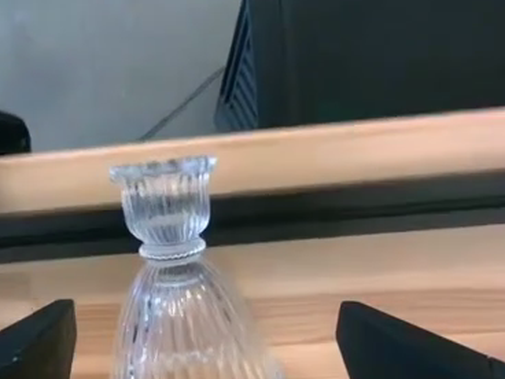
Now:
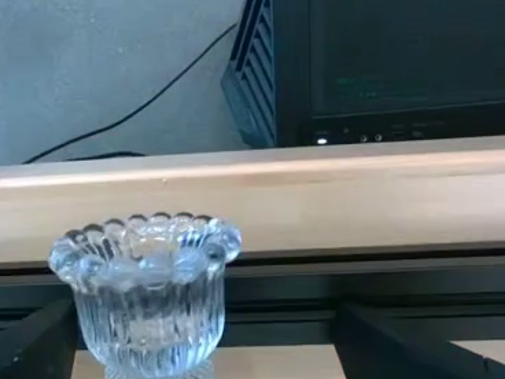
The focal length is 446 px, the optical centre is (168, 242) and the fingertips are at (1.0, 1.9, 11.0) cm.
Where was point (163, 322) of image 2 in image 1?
[175, 205]
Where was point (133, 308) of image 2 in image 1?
[156, 196]
